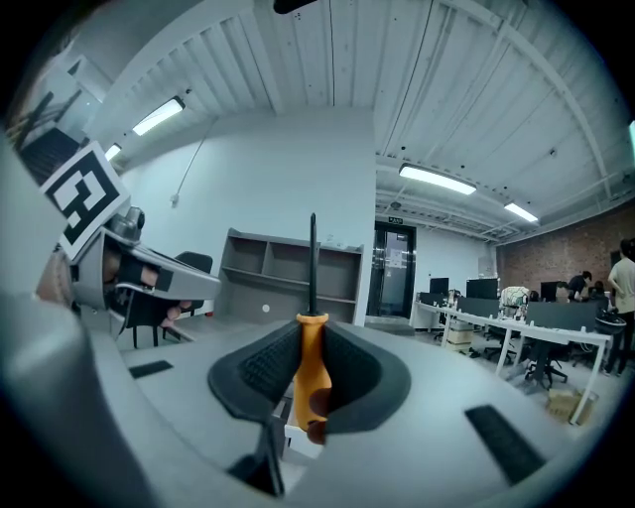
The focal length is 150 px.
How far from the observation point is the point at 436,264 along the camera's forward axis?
314.7 cm

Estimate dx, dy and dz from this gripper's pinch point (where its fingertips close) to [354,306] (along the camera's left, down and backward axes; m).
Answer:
(-0.226, 0.257, -0.686)

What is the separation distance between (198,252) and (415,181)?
3105mm

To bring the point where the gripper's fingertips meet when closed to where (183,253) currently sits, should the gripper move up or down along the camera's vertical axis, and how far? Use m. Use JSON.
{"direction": "up", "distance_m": 0.038}

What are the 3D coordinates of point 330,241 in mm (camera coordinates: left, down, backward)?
(-92, -55, -888)

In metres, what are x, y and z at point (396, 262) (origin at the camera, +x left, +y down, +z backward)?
(-2.024, 0.291, -3.464)

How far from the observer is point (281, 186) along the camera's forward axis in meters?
1.091

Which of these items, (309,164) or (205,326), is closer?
(205,326)

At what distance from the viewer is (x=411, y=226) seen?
3.506 m

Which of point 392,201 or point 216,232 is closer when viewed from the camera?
point 216,232

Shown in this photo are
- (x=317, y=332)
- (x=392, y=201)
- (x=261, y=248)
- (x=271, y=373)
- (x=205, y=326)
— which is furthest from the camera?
(x=392, y=201)

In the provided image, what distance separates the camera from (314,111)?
1.239 m

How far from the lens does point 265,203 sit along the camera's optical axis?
42.40 inches

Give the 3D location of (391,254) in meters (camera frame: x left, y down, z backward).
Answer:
(-1.907, 0.092, -3.512)

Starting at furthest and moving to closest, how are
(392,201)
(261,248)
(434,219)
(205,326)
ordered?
(434,219)
(392,201)
(261,248)
(205,326)

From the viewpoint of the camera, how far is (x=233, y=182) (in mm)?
1154

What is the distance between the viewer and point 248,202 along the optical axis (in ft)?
3.595

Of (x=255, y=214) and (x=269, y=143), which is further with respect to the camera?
(x=269, y=143)

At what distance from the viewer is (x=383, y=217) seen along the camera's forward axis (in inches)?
132.64

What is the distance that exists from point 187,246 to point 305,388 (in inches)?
60.28

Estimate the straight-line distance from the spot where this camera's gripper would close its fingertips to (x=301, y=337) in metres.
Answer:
0.014

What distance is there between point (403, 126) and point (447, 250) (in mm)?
3373

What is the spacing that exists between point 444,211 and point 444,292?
1643mm

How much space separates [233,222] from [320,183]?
742mm

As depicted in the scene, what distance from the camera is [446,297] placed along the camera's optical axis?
2206mm

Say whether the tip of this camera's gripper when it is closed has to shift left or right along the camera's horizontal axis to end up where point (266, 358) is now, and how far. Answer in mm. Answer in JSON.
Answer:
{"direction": "left", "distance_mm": 18}

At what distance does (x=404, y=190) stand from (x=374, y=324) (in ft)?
9.449
